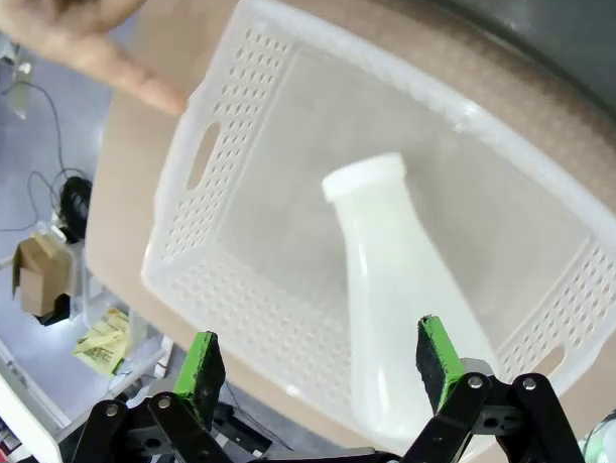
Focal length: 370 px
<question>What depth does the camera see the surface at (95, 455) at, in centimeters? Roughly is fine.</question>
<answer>That's 7 cm.</answer>
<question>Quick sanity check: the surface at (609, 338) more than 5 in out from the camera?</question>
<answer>Yep</answer>
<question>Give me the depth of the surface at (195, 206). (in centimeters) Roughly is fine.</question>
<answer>The camera is 26 cm from the surface at (195, 206).</answer>
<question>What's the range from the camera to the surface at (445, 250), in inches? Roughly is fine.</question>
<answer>It's 10 in away.</answer>
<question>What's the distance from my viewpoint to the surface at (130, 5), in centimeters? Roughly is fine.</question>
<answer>The camera is 16 cm from the surface at (130, 5).</answer>
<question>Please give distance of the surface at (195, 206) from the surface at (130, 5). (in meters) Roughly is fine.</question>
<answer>That's roughly 0.15 m.</answer>
